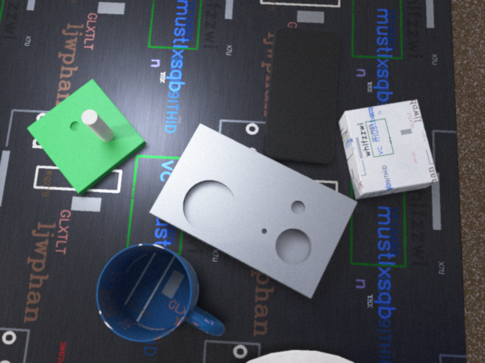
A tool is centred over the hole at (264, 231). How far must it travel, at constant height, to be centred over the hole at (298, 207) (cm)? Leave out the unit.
3.8
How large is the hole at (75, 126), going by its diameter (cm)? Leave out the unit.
1.0
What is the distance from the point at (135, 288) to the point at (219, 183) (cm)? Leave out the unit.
12.5
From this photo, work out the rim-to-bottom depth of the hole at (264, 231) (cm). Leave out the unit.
0.8
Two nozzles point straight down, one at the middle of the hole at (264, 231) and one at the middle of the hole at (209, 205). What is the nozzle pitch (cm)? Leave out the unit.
5.5
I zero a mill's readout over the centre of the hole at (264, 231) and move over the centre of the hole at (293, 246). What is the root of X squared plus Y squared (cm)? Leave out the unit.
2.9
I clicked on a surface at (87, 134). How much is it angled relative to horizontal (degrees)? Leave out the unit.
0
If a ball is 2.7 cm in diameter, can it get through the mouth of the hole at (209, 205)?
Yes
